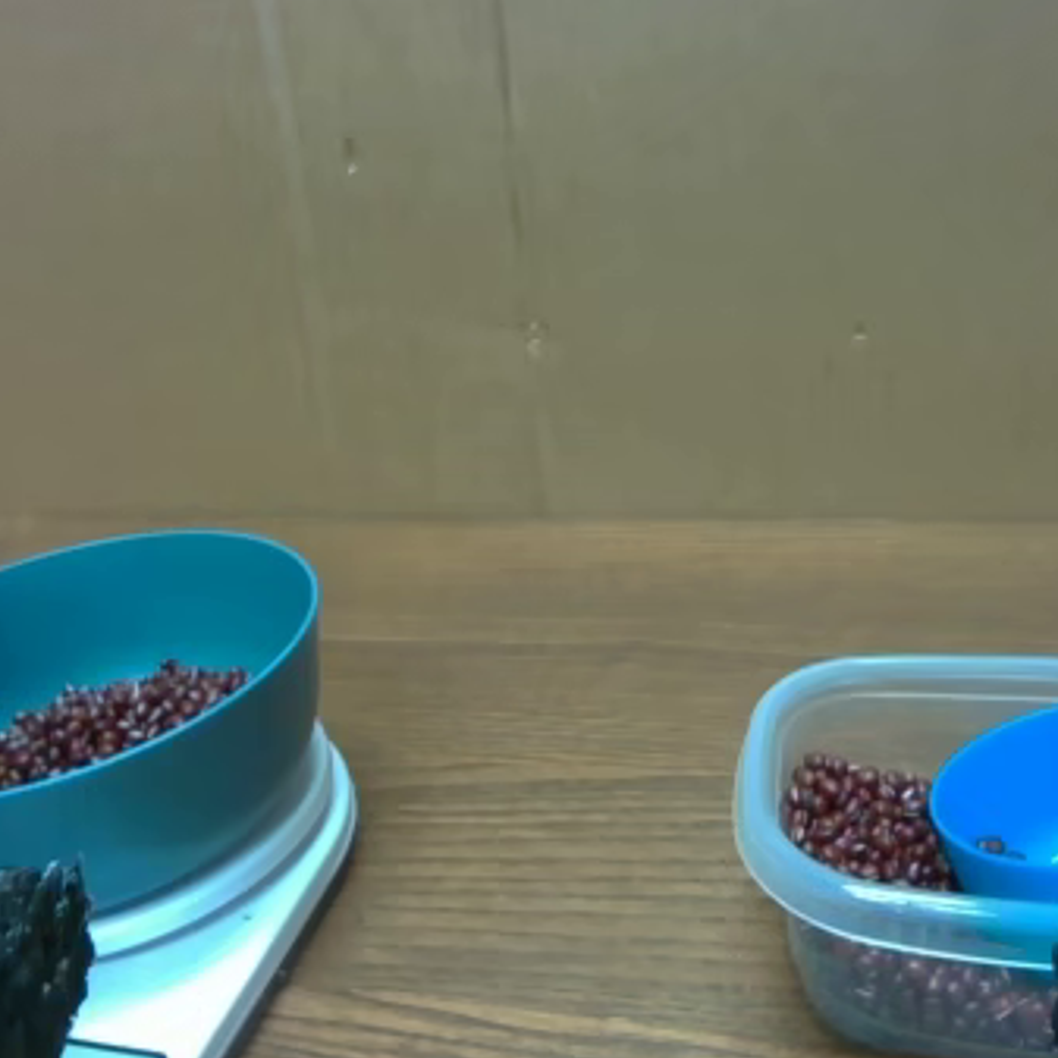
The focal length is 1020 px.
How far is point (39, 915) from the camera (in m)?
0.087
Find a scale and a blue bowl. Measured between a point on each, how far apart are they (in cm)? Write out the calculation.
Scale: at (199, 946), depth ≈ 31.4 cm
Blue bowl: at (114, 604), depth ≈ 40.9 cm
Gap in the image plane ≈ 12.3 cm
Depth gap = 40.9 − 31.4 = 9.5 cm
Distance = √(gap in the image plane² + depth gap²) = √(12.3² + 9.5²) = 15.5 cm
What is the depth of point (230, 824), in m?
0.314
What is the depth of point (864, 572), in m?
0.556
